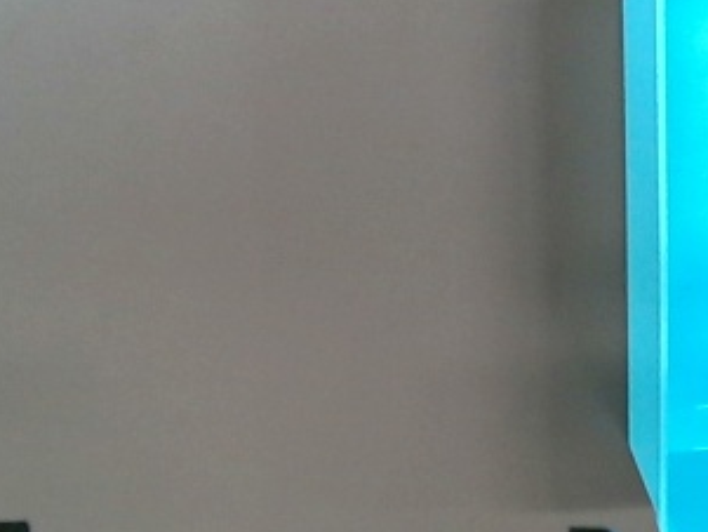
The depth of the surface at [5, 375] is 561 mm.
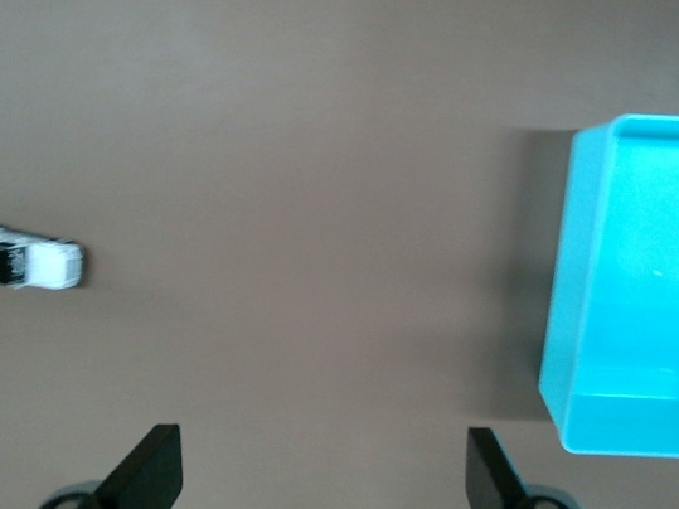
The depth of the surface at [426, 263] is 499 mm.
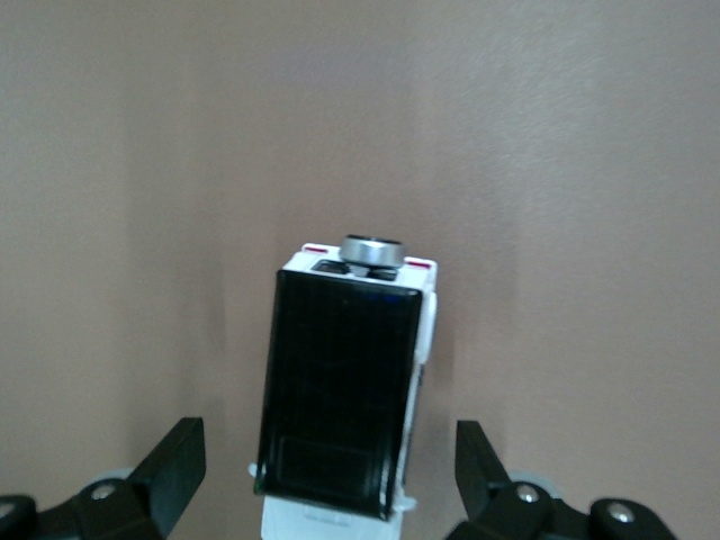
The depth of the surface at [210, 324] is 184 mm.
